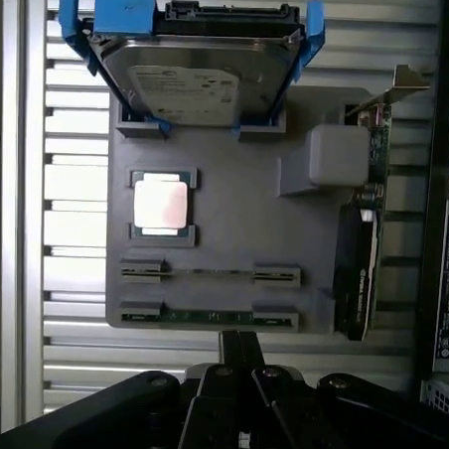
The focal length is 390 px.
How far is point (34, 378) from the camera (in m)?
0.349
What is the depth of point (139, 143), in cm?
32.7
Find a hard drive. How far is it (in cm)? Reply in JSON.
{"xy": [185, 64], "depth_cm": 19.9}
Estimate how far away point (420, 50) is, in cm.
32.8
